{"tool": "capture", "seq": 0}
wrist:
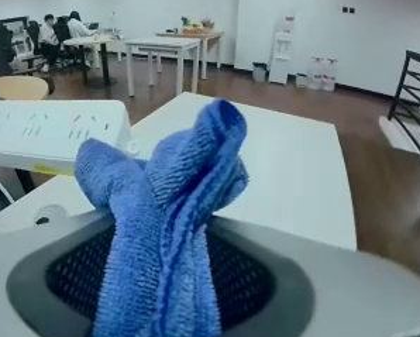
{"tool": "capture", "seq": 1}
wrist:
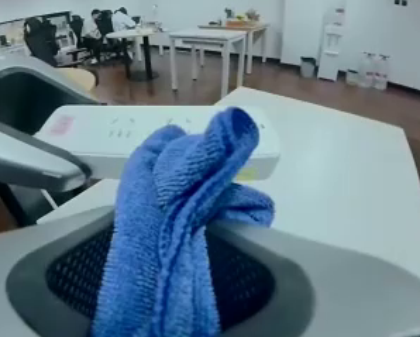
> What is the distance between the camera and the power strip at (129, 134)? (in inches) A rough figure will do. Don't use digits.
Five inches.
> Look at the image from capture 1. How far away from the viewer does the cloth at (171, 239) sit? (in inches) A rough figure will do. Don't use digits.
Four inches.
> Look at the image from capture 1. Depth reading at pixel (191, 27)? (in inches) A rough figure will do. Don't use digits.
One hundred forty-five inches.
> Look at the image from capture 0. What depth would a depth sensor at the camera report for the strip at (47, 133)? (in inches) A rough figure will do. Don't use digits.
Five inches.
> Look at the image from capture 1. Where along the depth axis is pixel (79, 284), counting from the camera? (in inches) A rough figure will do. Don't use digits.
Three inches.
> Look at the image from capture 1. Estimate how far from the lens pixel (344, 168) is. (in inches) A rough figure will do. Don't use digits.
Eighteen inches.
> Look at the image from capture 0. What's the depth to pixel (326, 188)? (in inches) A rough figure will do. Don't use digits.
Nineteen inches.
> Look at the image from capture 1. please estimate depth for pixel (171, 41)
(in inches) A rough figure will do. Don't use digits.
Eighty-nine inches.
